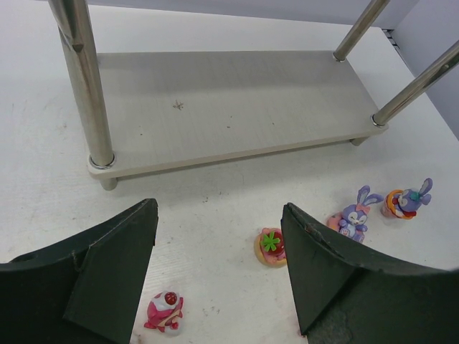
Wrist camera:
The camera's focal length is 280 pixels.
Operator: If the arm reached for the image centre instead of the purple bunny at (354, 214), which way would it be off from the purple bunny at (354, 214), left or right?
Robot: left
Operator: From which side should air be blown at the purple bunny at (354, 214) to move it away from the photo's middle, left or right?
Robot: left
